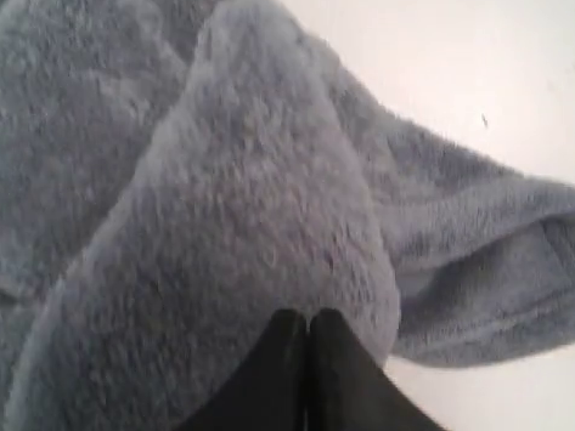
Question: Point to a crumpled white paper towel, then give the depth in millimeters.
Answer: I can't tell, because I don't see any crumpled white paper towel.

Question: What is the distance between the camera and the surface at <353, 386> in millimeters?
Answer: 85 millimeters

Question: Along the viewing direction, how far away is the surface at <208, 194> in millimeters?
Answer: 134 millimeters

